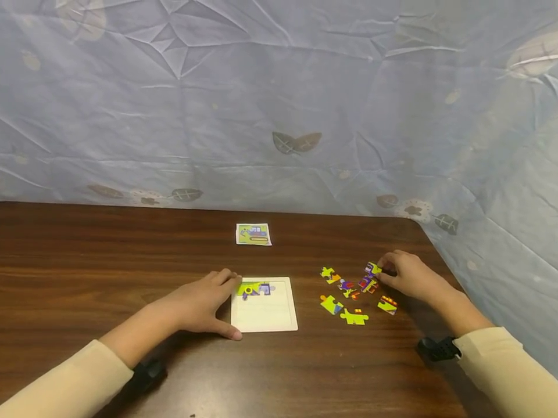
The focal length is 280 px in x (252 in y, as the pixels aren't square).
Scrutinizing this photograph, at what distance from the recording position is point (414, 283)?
0.474m

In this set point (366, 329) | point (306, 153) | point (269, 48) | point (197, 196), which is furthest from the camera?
point (197, 196)

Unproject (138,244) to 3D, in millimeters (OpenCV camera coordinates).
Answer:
(-291, 82, 565)

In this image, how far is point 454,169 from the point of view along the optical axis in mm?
589

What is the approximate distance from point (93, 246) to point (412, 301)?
640 millimetres

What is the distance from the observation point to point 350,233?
2.186 ft

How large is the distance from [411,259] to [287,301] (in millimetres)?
235

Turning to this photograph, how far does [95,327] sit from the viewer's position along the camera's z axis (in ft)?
1.390

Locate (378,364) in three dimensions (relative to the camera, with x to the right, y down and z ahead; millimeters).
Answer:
(150, 263, 435)

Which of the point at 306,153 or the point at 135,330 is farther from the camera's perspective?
the point at 306,153

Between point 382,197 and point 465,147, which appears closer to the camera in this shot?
point 465,147

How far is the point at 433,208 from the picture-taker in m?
0.670

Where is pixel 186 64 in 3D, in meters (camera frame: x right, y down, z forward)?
(-0.131, -0.226, 0.388)

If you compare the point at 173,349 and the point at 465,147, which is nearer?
the point at 173,349

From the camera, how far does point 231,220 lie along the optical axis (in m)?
0.647

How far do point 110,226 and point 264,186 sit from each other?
1.150ft

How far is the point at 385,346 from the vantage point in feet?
1.502

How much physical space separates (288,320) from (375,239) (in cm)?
31.6

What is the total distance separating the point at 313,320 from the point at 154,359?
25.2cm

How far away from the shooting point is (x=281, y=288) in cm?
51.8

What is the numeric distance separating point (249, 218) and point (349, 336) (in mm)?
340

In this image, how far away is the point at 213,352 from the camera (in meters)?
0.415

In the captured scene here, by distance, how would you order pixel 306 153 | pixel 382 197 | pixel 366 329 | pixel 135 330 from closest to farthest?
pixel 135 330 → pixel 366 329 → pixel 306 153 → pixel 382 197
